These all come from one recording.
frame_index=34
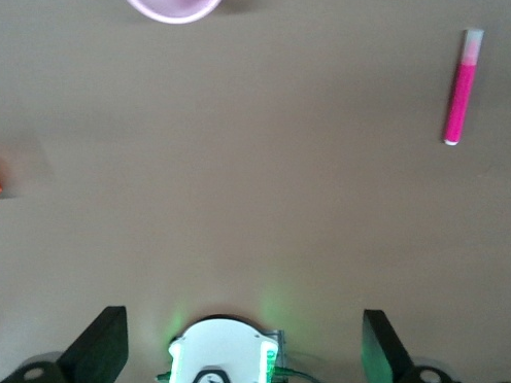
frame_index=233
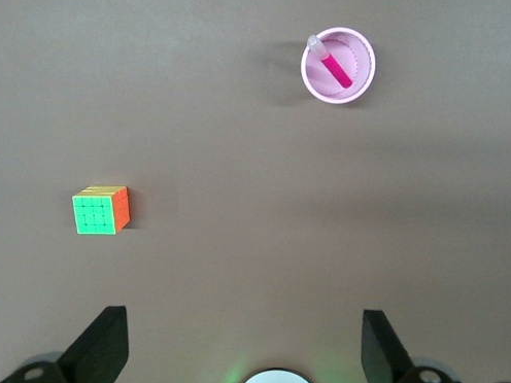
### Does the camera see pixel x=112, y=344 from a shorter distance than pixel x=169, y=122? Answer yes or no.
Yes

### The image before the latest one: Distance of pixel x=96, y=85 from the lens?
About 454 millimetres from the camera.

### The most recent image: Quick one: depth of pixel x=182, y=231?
Around 653 millimetres.

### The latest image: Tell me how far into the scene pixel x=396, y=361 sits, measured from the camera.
About 116 millimetres.

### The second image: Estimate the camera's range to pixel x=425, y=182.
That's 604 millimetres.

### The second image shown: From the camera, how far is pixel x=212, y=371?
Estimated at 723 millimetres.

